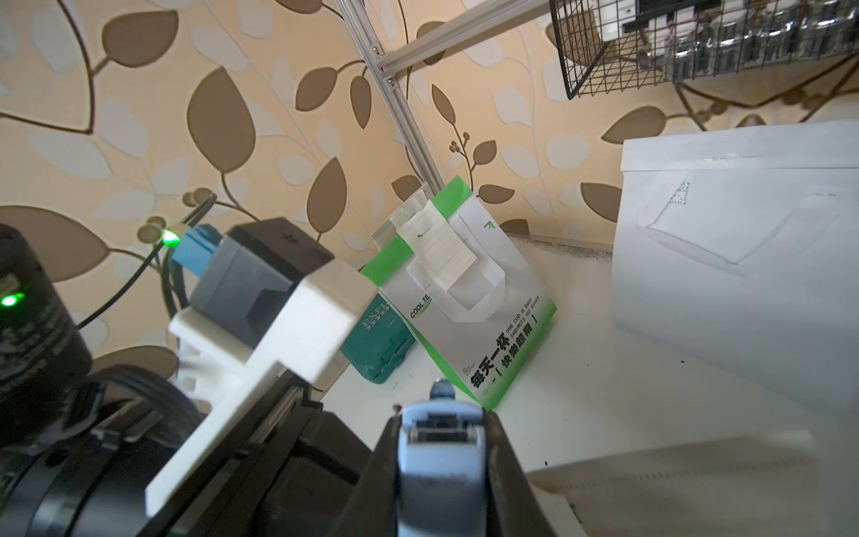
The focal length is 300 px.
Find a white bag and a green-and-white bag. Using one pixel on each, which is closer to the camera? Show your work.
White bag: pixel (743, 260), depth: about 31.1 cm
Green-and-white bag: pixel (483, 326), depth: about 44.7 cm
Compare the depths: 31.1 < 44.7
Answer: white bag
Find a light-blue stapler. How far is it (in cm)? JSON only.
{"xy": [440, 469], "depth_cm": 7.4}
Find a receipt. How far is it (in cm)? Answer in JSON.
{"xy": [441, 251], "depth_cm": 43.1}
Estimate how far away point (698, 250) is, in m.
0.339
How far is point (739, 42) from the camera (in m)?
0.217
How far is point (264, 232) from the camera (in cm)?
11.0
